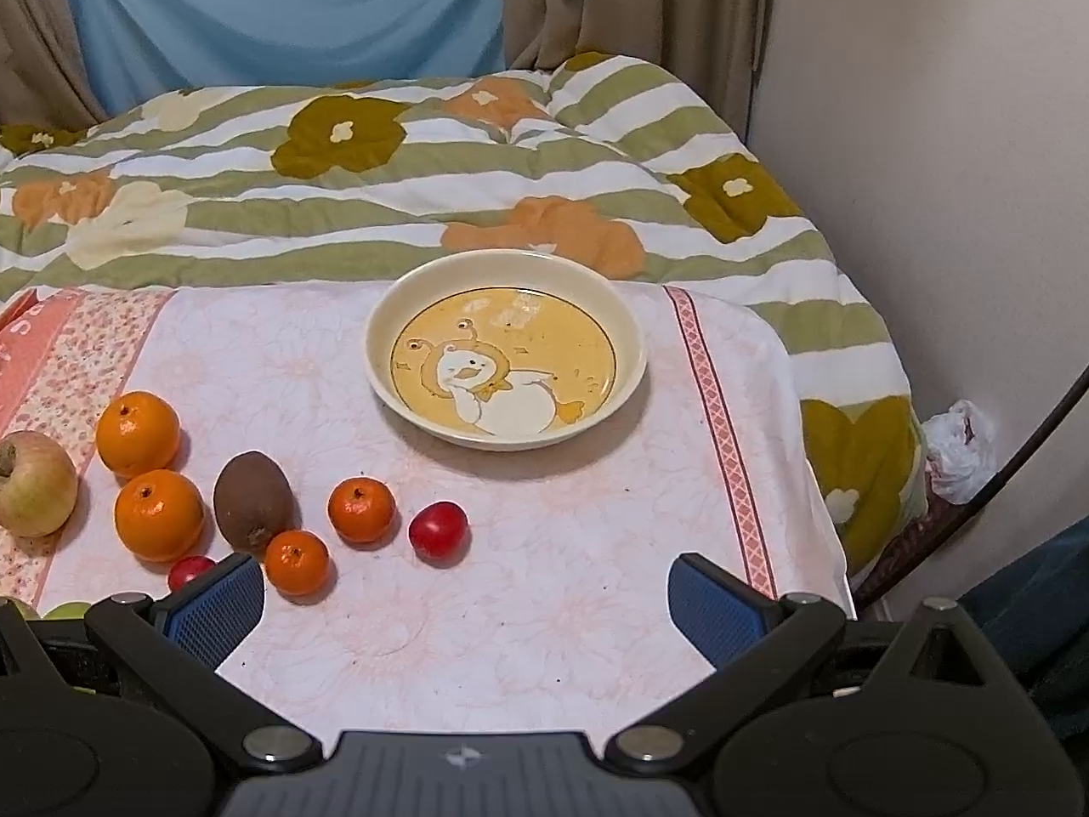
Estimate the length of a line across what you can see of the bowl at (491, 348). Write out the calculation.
True size ~ 19.6 cm
Edge pixels: (365, 349), (644, 349)
Apparent size = 644 - 365 = 279 px
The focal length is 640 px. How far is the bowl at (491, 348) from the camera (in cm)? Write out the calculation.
Depth = focal length * true size / apparent size = 640 * 19.6 / 279 = 45.0 cm
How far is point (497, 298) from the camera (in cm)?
50.3
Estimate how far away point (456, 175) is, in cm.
94.9
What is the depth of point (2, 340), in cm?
48.7
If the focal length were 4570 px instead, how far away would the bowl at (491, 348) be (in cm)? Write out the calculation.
Depth = focal length * true size / apparent size = 4570 * 19.6 / 279 = 321.0 cm
